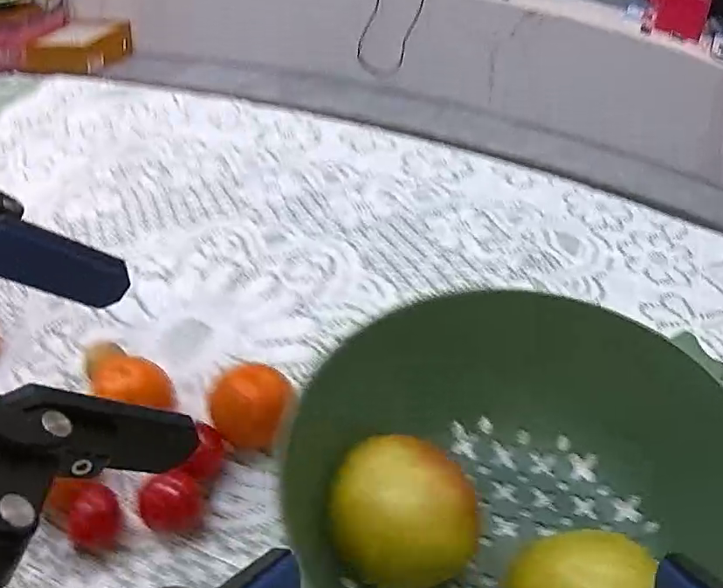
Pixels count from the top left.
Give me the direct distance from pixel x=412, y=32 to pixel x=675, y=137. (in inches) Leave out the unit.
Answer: 27.3
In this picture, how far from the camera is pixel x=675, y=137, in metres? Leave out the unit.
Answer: 1.415
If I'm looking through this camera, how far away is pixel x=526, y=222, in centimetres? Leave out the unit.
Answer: 49.2
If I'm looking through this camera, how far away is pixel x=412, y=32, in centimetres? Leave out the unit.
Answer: 156.7
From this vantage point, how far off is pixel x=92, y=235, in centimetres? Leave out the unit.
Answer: 47.3
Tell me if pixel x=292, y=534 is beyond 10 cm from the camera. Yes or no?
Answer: Yes.
